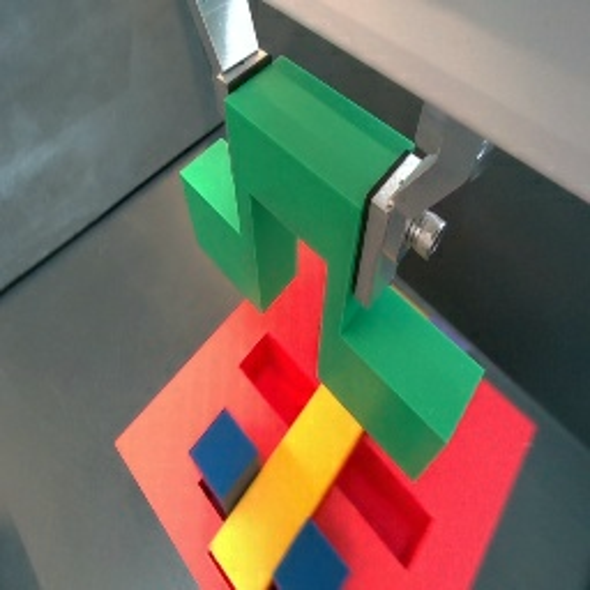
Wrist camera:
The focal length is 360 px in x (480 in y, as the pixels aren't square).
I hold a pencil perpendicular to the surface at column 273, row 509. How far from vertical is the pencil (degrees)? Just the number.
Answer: 2
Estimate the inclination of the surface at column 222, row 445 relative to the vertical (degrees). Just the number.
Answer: 89
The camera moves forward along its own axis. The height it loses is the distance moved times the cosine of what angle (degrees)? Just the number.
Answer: 34
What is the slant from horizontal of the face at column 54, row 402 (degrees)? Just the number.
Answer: 0
